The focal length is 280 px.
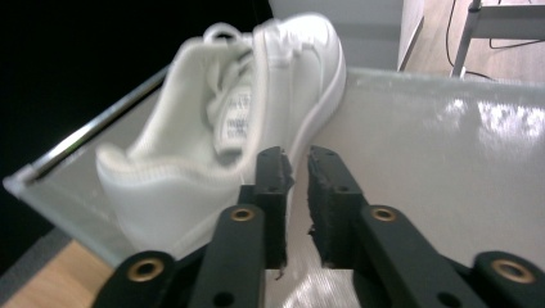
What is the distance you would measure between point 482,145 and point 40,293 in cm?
56.7

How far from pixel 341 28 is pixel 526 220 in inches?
63.32

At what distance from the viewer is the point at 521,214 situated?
16.2cm

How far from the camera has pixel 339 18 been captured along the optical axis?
1.531 m

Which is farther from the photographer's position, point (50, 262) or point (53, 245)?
point (53, 245)

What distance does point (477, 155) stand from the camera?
195 mm

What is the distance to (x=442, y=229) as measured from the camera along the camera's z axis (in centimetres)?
16.7

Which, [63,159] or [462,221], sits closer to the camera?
[462,221]

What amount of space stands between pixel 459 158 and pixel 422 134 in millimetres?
33

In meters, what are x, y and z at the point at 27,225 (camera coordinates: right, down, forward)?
(-0.923, 0.271, 1.048)

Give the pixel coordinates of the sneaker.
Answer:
[219,128]

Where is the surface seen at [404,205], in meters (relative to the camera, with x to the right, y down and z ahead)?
(0.087, 0.034, 0.183)

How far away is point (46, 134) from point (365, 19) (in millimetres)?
1513

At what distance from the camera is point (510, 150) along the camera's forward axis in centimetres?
19.1

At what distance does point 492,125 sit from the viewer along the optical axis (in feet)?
0.681

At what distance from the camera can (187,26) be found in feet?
4.005

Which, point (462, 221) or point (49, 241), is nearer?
point (462, 221)

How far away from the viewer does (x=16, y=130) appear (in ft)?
2.815
